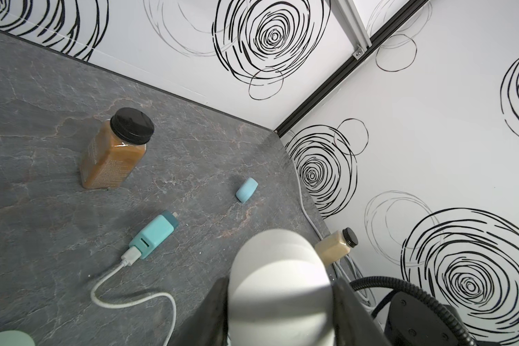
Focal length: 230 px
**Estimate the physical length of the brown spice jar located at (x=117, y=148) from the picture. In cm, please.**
11.0

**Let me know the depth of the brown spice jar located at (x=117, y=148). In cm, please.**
25.9

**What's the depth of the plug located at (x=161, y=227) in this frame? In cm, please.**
28.5

